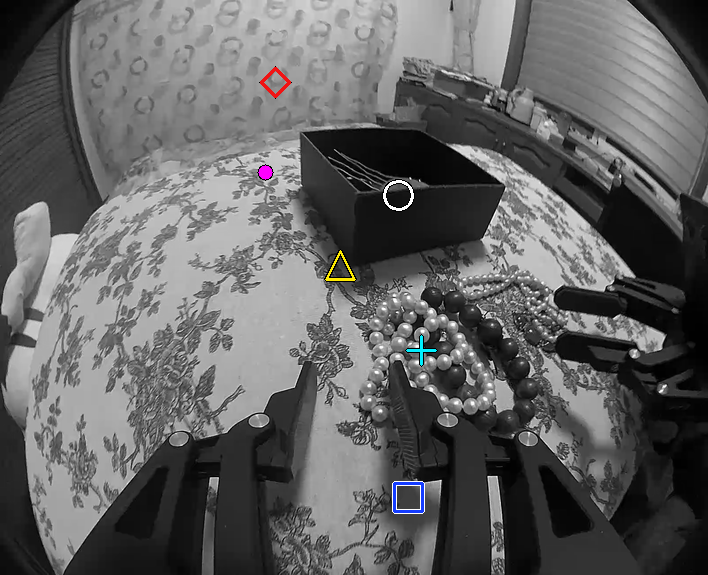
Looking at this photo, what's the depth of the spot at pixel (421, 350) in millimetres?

Roughly 132 mm.

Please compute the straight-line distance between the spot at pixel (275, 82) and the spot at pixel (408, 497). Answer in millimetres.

2170 mm or so.

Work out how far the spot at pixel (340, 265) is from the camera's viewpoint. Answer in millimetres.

183 mm or so.

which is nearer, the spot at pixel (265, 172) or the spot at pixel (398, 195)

The spot at pixel (398, 195) is closer.

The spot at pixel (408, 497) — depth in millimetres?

It's roughly 97 mm from the lens.

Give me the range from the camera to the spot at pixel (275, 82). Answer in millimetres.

About 1405 mm.

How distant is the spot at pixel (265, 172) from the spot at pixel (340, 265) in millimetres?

It comes to 170 mm.

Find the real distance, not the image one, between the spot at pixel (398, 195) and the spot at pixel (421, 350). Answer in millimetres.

Somewhere around 86 mm.

